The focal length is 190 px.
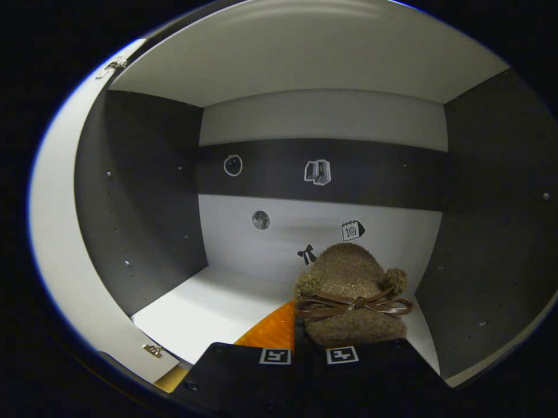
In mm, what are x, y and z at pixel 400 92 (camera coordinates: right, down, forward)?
(206, -244, 214)

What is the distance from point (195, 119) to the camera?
0.348 m

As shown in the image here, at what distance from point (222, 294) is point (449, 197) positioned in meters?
0.477

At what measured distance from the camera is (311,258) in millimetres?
343

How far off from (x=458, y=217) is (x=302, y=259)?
0.973ft

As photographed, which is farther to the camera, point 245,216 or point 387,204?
point 245,216

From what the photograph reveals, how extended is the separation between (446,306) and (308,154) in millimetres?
371

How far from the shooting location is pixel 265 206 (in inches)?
13.88

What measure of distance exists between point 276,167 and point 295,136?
0.239ft

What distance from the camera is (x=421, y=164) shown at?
0.783 ft

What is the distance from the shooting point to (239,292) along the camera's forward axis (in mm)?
347

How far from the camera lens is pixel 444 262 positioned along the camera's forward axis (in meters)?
0.201

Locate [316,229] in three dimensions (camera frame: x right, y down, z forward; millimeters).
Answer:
(67, 41, 327)

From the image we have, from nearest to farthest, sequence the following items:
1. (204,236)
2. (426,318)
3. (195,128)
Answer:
(426,318), (195,128), (204,236)

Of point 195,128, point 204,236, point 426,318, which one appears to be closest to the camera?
point 426,318

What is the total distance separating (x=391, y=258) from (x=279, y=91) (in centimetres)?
42.7

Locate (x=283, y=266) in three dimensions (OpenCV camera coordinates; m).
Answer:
(0.007, 0.134, 0.368)

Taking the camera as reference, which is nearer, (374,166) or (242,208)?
(374,166)

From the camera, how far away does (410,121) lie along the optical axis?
22.9 centimetres

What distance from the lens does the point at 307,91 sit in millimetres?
282

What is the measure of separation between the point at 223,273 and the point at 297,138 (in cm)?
37.7

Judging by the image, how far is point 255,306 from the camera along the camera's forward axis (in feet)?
0.997

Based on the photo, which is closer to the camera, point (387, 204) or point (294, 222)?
point (387, 204)
